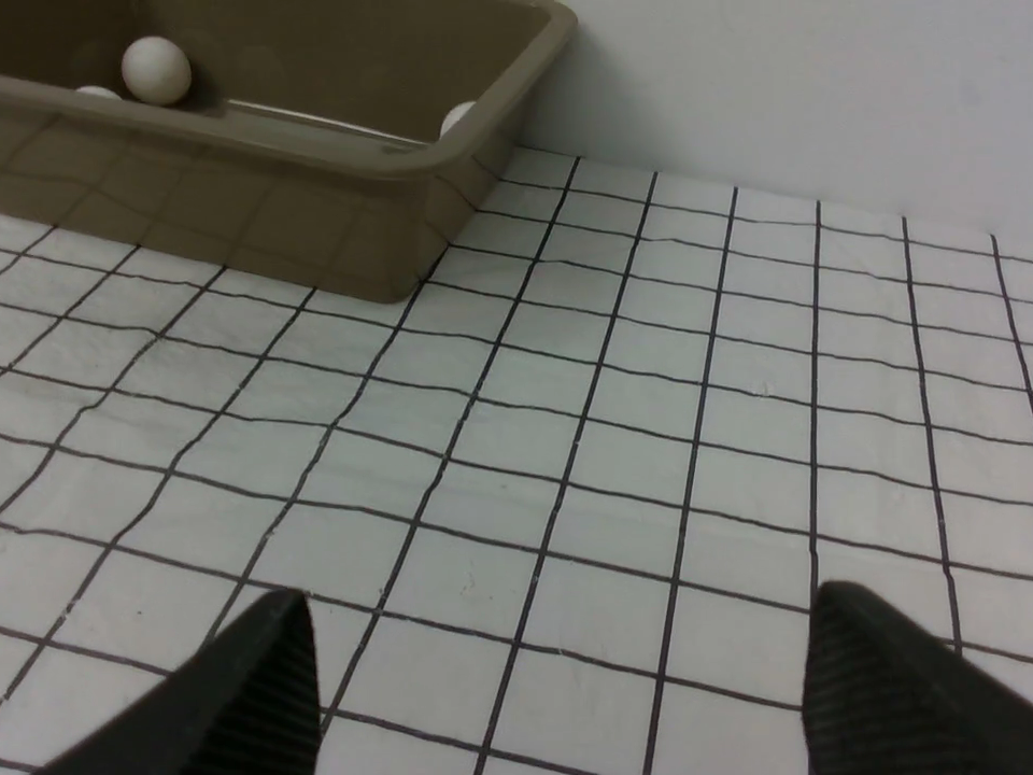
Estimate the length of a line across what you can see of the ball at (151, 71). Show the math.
Physical size ≈ 4.0 cm
Endpoints: (122, 71), (190, 71)
Apparent size = 190 − 122 = 68 px
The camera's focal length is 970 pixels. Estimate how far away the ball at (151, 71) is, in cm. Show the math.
Depth = focal length × physical size ÷ apparent size = 970 × 4.0 ÷ 68 = 57.1 cm
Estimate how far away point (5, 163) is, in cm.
47.2
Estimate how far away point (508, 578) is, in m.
0.338
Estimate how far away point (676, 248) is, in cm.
52.7
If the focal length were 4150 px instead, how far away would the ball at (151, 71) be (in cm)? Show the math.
Depth = focal length × physical size ÷ apparent size = 4150 × 4.0 ÷ 68 = 244.1 cm
